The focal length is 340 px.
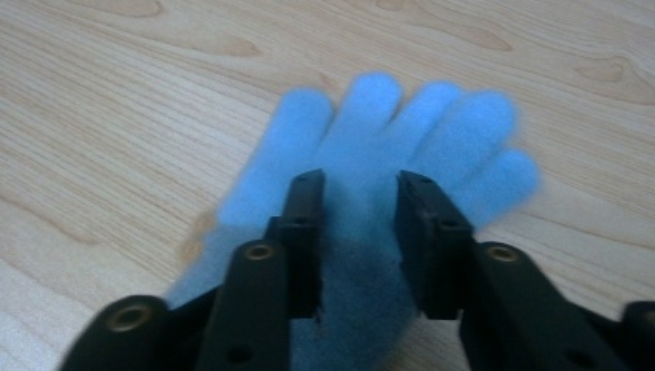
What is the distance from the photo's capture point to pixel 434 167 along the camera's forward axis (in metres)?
0.101

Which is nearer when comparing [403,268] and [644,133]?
[403,268]

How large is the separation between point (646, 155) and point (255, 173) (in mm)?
149

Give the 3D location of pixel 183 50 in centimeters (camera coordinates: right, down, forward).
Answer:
(-6.1, -5.7, 14.1)

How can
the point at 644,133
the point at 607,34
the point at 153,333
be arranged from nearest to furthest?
the point at 153,333 → the point at 644,133 → the point at 607,34

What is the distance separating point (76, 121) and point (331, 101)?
9.6 cm

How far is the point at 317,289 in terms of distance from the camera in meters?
0.074

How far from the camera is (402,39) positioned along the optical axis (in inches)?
5.86

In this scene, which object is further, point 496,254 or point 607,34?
point 607,34

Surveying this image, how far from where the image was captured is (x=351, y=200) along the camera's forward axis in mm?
97

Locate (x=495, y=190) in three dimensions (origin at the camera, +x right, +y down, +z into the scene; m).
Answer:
(0.049, 0.002, 0.097)

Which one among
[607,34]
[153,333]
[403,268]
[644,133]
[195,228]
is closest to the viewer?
[153,333]

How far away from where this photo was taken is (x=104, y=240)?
0.355 ft

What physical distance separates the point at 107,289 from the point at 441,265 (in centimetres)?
9.8

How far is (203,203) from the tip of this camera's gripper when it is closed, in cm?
5.1

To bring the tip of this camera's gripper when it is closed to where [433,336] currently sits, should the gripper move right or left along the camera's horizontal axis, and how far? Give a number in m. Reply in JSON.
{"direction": "right", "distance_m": 0.020}

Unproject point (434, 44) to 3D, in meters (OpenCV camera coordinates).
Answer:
(0.048, -0.063, 0.148)

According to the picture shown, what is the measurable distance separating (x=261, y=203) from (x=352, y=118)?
4.2cm

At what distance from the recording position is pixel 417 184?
0.089 meters

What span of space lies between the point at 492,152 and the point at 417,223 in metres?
0.042

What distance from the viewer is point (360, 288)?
88 millimetres

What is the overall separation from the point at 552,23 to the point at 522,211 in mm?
104

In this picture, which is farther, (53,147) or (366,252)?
(53,147)

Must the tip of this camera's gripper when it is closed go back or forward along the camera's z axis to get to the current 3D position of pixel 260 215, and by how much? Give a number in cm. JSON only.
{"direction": "back", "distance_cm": 1.9}

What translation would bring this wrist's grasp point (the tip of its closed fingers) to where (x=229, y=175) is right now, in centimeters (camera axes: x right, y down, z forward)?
(-4.3, -1.0, 0.7)

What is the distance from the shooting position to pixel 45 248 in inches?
4.20

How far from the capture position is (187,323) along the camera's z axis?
6.2cm
